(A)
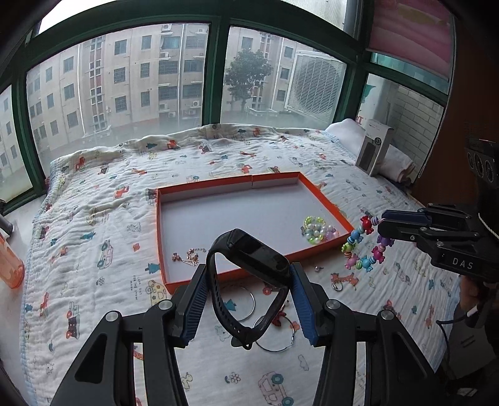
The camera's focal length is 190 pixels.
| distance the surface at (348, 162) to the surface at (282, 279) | 23.9 inches |
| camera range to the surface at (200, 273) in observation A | 4.2 inches |
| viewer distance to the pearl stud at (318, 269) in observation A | 10.3 inches |
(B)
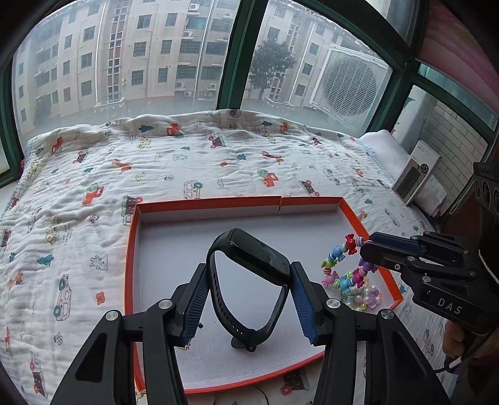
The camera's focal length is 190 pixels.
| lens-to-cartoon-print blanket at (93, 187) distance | 8.6 inches |
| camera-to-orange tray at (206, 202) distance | 8.8 inches |
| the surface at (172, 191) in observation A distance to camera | 12.9 inches |
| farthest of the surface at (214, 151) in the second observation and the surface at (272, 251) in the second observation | The surface at (214, 151) in the second observation |
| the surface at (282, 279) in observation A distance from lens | 4.3 inches |
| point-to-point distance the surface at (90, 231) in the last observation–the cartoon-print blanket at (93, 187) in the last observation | 3.4 inches |
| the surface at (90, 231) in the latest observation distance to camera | 7.0 inches |
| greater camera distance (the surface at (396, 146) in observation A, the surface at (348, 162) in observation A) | The surface at (396, 146) in observation A |
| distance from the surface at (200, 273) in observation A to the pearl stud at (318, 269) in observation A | 8.1 inches |
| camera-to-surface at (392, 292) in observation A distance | 9.2 inches |
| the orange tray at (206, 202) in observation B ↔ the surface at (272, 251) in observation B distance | 5.1 inches |
